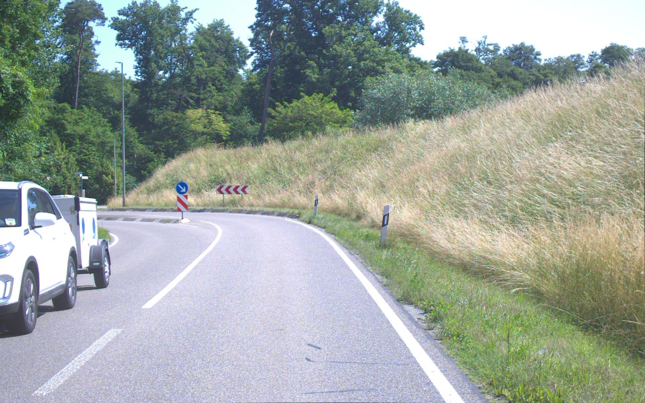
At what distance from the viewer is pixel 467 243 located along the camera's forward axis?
70.1 feet

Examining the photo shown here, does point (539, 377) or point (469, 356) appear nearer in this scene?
point (539, 377)

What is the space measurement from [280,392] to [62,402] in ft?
5.08

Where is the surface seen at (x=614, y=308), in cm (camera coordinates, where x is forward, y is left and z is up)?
(1244, -319, -119)

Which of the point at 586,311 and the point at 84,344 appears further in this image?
the point at 586,311

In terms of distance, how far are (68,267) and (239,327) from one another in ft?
8.22

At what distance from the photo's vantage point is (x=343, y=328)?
11990 millimetres

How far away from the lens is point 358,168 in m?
59.7

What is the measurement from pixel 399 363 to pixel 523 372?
150 centimetres

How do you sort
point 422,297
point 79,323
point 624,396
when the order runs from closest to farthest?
point 624,396, point 79,323, point 422,297

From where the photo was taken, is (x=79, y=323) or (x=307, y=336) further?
(x=79, y=323)

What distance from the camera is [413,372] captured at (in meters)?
9.06

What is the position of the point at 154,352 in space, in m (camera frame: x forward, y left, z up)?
(10.47, 1.51, -1.40)

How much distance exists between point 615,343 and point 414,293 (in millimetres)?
3972

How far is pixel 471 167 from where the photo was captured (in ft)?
115

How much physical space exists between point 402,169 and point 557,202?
28.8m

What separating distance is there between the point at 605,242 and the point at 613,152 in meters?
11.2

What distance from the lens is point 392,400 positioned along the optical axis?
8.00 metres

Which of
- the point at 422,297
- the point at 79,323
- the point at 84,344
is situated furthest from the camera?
the point at 422,297

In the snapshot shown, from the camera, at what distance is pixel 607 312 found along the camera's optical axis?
1245 cm

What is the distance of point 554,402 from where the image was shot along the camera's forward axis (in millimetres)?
7356

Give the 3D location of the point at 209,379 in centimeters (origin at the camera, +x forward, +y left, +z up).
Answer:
(885, 85, -139)

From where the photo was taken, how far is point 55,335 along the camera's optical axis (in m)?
11.7
